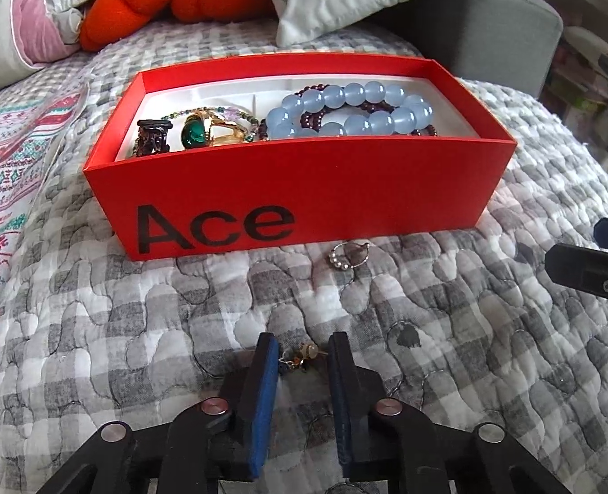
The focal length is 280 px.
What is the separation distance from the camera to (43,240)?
0.497 ft

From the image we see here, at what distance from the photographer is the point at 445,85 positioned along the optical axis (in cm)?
16.3

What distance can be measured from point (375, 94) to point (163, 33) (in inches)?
20.69

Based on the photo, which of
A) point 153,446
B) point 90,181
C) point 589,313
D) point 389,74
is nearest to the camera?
point 153,446

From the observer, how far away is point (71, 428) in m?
0.090

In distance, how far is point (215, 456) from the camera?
64 mm

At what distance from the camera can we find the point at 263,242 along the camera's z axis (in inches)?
5.85

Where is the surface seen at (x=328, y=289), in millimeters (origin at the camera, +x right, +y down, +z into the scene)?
(10, 18, 138)

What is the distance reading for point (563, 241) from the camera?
15.7cm

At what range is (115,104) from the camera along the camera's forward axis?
0.257 meters

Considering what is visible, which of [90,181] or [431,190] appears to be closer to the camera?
[90,181]

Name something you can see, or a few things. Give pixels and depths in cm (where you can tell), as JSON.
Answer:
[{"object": "small ring", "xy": [302, 357]}, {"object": "red box", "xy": [297, 184], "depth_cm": 12.4}, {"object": "beaded silver ring", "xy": [349, 256]}, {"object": "green-stoned ring", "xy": [198, 130]}]

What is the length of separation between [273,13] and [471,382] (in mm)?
601

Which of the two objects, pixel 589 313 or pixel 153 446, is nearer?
pixel 153 446

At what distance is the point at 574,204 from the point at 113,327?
290 millimetres

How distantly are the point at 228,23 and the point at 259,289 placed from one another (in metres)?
0.545

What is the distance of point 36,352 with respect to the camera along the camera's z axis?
109mm

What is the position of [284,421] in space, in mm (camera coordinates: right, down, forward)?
(-7, 59, 102)
